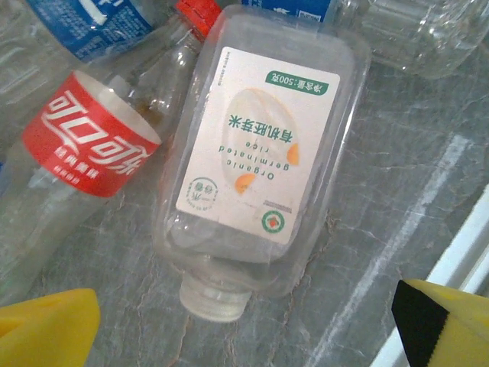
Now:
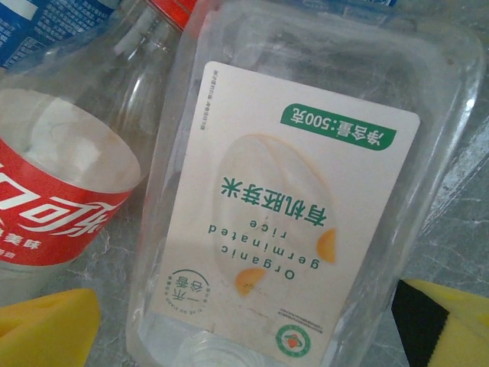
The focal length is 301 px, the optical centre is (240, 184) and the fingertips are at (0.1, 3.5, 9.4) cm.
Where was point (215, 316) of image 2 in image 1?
[221, 210]
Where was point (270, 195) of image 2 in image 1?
[258, 125]
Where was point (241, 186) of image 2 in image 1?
[241, 120]
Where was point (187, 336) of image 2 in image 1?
[201, 226]
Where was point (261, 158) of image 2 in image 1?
[254, 103]
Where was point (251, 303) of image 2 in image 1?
[245, 198]
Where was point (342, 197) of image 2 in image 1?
[301, 124]
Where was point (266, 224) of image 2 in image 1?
[256, 144]
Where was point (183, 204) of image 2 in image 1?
[203, 132]
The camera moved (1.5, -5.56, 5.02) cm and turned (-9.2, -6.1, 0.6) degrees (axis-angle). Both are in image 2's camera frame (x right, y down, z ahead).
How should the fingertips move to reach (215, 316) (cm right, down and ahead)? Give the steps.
Same point in image 1: (221, 210)
Lens distortion: small
Without the rotation = (221, 210) rotated by (9.2, 6.1, -0.6) degrees = (253, 162)
Disparity in y = 162 − 316 = -154 px
Pixels from centre = 162 − 184 = -22 px
Depth = (focal length × move down − pixels from centre × move ahead) / disparity = (301 × (-5.56) − (-22) × 5.02) / (-154) = (-1673.56 − (-110.44)) / (-154) = -1563.12 / (-154) = 10.2 cm
Right of the camera = (x − centre x) × depth / focal length = (215 − 240) × 10.2 / 301 = -0.8 cm
Down from the camera = (y − centre y) × depth / focal length = (316 − 184) × 10.2 / 301 = 4.5 cm
From the fingertips = (right, down, depth) − fingertips = (-0.8, 4.5, 10.2) − (0.1, 3.5, 9.4) = (-0.9, 1.0, 0.8) cm
Would closing now pinch that exact spot? maybe
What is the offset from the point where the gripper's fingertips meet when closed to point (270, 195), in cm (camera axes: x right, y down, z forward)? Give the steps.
Same point in image 1: (258, 125)
Lens distortion: small
Without the rotation = (258, 125) rotated by (9.2, 6.1, -0.6) degrees = (291, 71)
Disparity in y = 71 − 195 = -124 px
Pixels from centre = 71 − 184 = -113 px
Depth = (focal length × move down − pixels from centre × move ahead) / disparity = (301 × (-5.56) − (-113) × 5.02) / (-124) = (-1673.56 − (-567.26)) / (-124) = -1106.3 / (-124) = 8.9 cm
Right of the camera = (x − centre x) × depth / focal length = (270 − 240) × 8.9 / 301 = 0.9 cm
Down from the camera = (y − centre y) × depth / focal length = (195 − 184) × 8.9 / 301 = 0.3 cm
From the fingertips = (right, down, depth) − fingertips = (0.9, 0.3, 8.9) − (0.1, 3.5, 9.4) = (0.8, -3.2, -0.5) cm
Would closing now pinch that exact spot? no
